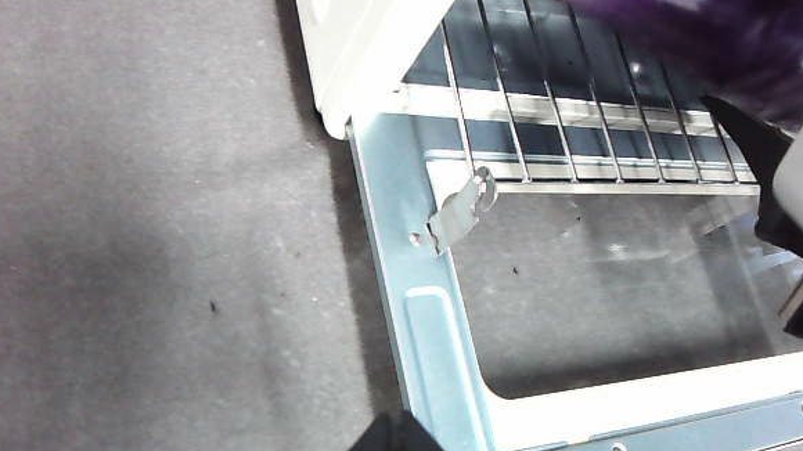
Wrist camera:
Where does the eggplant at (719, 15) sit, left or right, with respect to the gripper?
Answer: Right
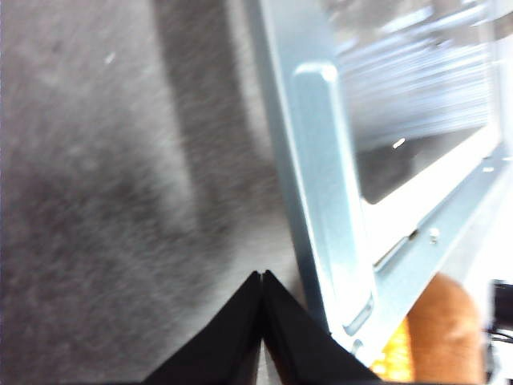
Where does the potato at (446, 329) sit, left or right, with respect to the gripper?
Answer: Right
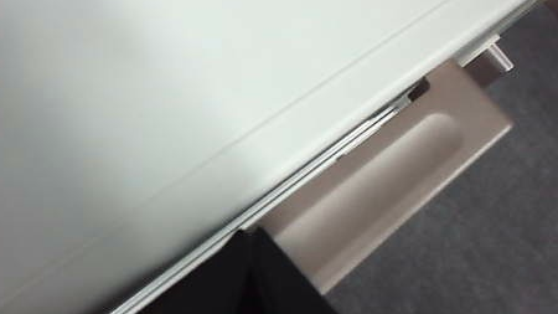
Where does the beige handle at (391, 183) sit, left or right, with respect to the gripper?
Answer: Right
